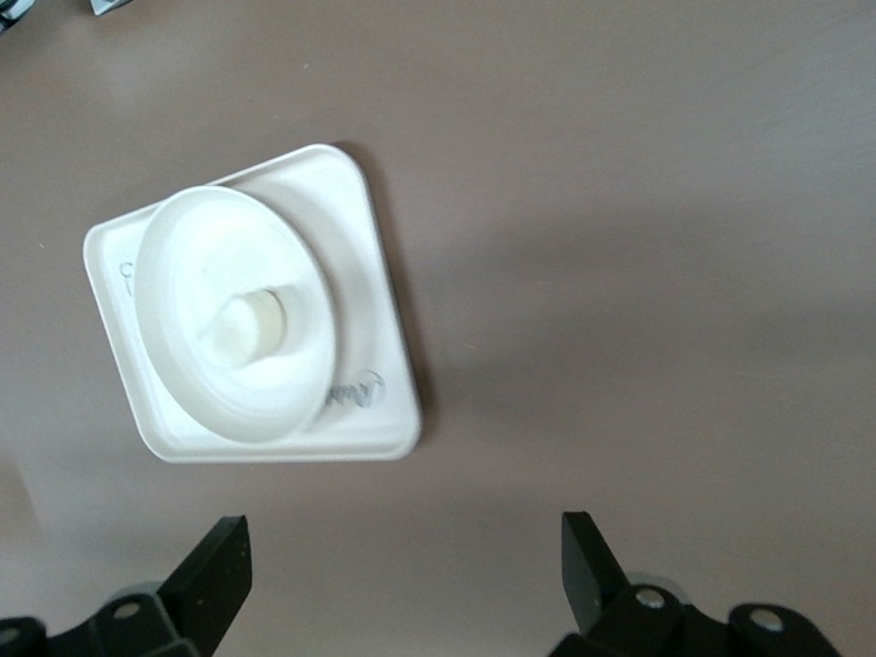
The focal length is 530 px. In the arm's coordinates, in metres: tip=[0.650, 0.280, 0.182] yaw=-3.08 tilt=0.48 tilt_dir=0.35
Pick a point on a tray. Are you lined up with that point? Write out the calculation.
Tray: pixel (374, 274)
Spot straight below the gripper: (552, 363)
Gap right in the image ≈ -0.120 m
Gap up in the image ≈ 0.048 m
Image right, in the arm's axes = (cos(yaw), sin(yaw)) = (cos(-3.08), sin(-3.08)) = (-0.998, -0.062)
Image up, in the arm's axes = (-sin(yaw), cos(yaw)) = (0.062, -0.998)
Move = gap right * image right + gap up * image up = -0.120 * (-0.998, -0.062) + 0.048 * (0.062, -0.998) = (0.123, -0.040) m
Goal = tip + move = (0.650, 0.280) + (0.123, -0.040) = (0.773, 0.240) m
Distance to move = sqrt(0.123^2 + (-0.040)^2) = 0.129 m
Lined up (within 0.02 m)? 0.129 >= 0.02, so no
